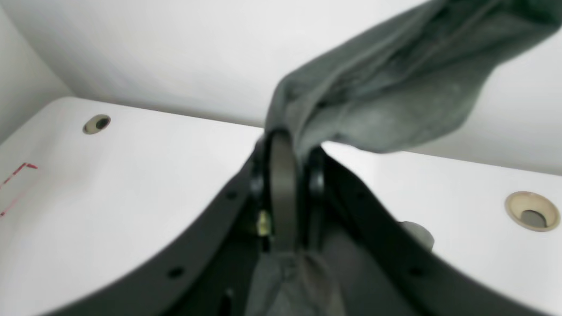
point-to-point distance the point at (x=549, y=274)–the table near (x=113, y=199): 0.712 m
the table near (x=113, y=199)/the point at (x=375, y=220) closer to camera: the point at (x=375, y=220)
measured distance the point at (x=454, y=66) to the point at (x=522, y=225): 0.435 m
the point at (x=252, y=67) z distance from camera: 0.565 m
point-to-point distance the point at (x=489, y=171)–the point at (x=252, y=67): 0.459 m
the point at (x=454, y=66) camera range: 0.116 m
